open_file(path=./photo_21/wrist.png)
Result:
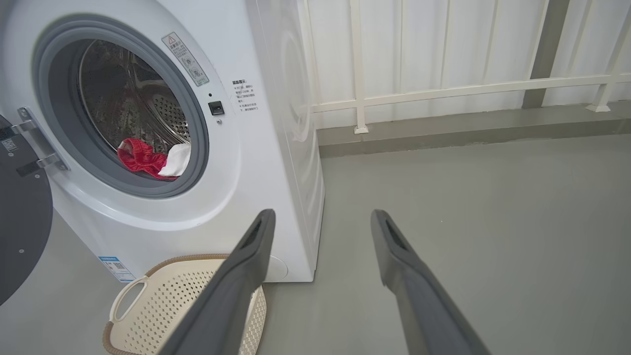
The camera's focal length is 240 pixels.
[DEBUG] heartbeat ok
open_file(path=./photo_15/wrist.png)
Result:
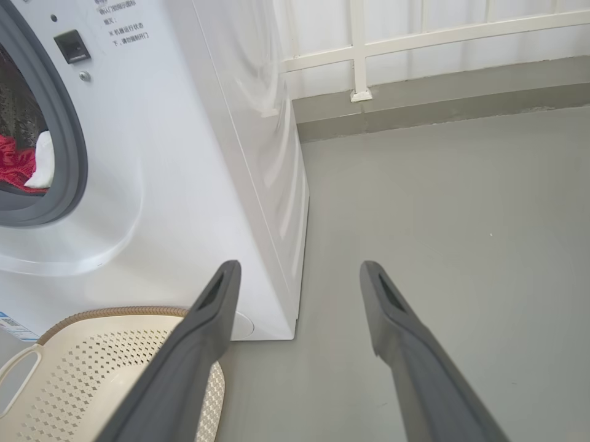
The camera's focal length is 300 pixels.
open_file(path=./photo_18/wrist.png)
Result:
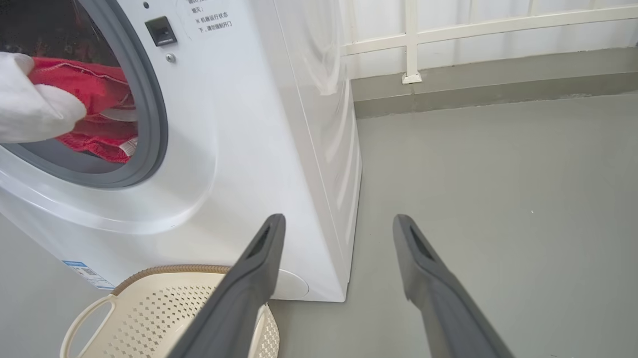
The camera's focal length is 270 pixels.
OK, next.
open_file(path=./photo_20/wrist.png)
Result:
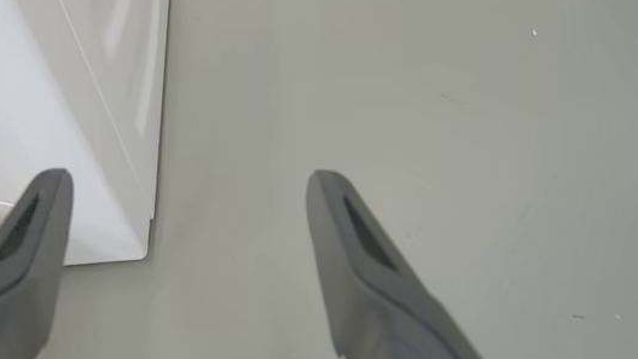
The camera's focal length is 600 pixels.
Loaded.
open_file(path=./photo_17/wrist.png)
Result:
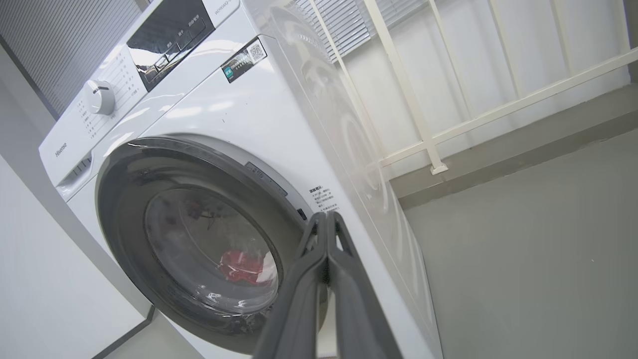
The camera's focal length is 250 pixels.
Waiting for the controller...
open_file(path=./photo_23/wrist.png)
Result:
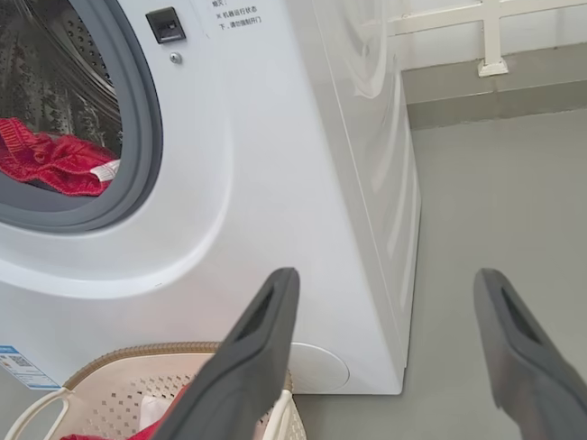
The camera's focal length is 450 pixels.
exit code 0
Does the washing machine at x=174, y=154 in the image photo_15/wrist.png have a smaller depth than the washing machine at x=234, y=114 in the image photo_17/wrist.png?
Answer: Yes.
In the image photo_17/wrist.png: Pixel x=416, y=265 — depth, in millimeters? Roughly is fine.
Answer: Roughly 606 millimeters.
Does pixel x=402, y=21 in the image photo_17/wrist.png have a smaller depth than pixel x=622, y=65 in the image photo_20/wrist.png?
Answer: No.
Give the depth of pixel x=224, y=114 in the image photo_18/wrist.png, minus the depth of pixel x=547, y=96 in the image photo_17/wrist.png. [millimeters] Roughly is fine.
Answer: -620 millimeters.
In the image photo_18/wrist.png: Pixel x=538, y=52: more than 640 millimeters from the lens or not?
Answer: Yes.
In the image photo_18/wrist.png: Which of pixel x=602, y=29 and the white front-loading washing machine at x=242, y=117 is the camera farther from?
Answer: Pixel x=602, y=29.
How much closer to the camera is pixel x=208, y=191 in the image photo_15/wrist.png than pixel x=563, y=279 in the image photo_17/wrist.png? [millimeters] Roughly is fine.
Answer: 231 millimeters.
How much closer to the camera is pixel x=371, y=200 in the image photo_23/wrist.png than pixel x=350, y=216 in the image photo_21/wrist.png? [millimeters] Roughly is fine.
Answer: 375 millimeters.
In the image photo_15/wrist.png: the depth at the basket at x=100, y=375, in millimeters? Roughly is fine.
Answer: Roughly 496 millimeters.
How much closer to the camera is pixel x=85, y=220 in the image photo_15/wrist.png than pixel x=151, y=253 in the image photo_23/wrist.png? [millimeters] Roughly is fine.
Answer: 122 millimeters.
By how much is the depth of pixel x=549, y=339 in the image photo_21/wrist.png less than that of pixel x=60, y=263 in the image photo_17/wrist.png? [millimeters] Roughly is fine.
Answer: 768 millimeters.
